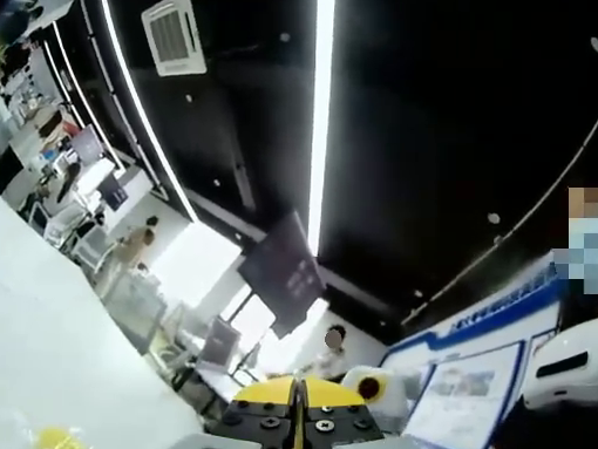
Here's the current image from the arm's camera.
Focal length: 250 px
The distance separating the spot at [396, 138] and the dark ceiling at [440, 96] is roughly 0.55 metres.
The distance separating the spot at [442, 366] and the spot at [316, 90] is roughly 2.69 metres.
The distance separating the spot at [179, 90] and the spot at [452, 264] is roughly 3.86 metres.
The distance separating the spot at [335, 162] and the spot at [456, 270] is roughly 1.79 metres.
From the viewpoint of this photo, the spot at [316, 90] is 1.56 metres away.
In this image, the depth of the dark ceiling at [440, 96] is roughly 1.36 metres.
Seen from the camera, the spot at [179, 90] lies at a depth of 2.58 metres.
